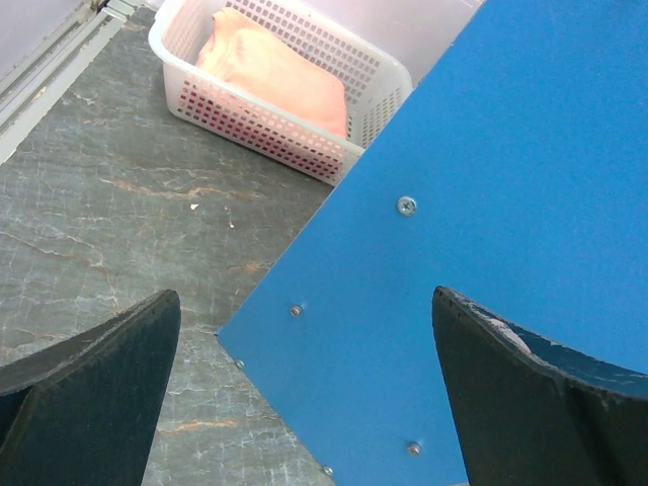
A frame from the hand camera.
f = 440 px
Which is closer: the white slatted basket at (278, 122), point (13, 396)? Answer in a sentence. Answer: Pretty sure it's point (13, 396).
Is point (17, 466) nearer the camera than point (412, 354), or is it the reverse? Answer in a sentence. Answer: Point (17, 466) is nearer.
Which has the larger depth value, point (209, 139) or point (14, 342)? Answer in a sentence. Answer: My answer is point (209, 139).
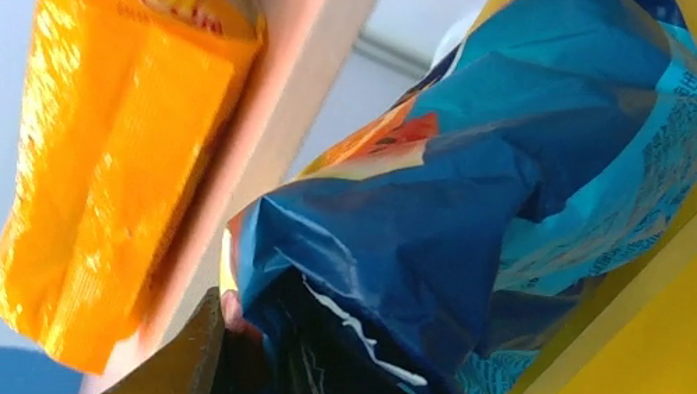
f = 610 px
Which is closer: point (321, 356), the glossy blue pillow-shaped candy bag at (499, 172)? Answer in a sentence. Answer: Pretty sure it's point (321, 356).
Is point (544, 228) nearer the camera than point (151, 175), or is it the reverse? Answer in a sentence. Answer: Point (544, 228) is nearer.
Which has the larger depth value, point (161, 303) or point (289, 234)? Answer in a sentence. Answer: My answer is point (161, 303).
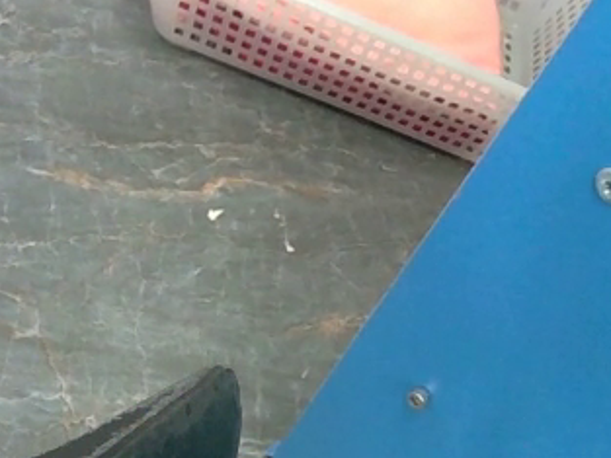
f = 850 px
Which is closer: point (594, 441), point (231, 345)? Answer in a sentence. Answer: Pretty sure it's point (594, 441).
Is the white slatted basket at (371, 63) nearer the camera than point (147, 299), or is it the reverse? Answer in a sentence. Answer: Point (147, 299) is nearer.
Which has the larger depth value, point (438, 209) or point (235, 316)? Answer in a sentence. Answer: My answer is point (438, 209).
